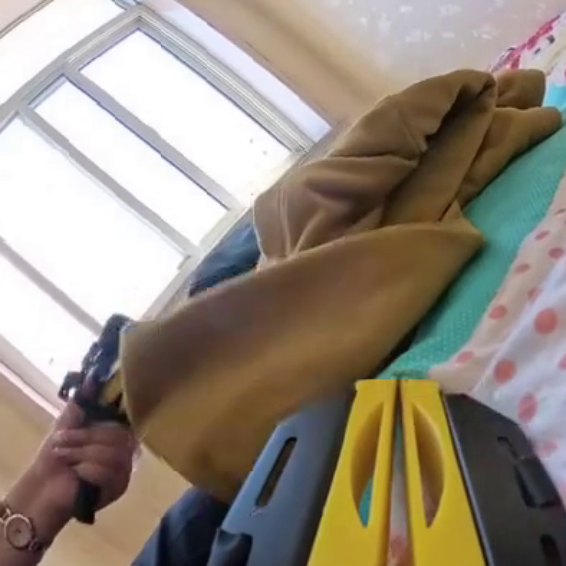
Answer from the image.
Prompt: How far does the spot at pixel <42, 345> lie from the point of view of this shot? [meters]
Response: 1.675m

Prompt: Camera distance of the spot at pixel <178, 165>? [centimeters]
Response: 197.7cm

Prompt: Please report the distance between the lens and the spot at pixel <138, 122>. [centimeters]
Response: 199.5cm

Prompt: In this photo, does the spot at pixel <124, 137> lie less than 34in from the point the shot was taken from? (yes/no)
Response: no

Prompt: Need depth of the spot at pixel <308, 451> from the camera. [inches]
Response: 3.4in

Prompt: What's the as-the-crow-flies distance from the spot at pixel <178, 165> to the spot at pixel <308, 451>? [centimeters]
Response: 205.2cm

